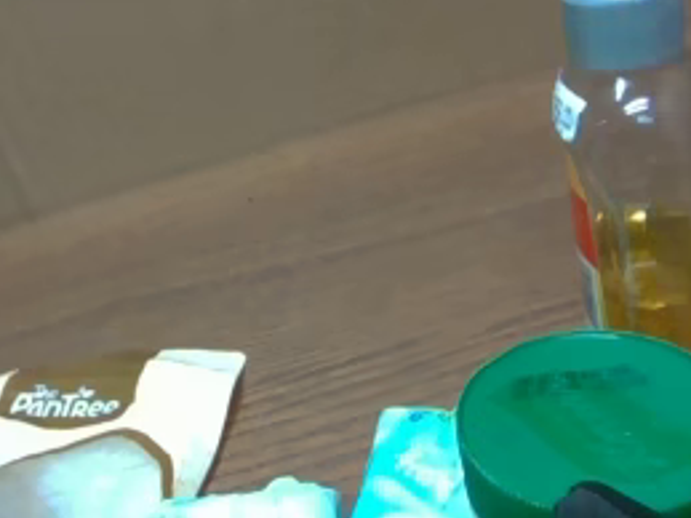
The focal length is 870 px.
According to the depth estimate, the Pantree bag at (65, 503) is 0.32 m from the camera.
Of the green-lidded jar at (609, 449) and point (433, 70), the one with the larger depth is point (433, 70).
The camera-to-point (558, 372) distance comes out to 0.25 m.
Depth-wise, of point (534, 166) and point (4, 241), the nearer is point (534, 166).
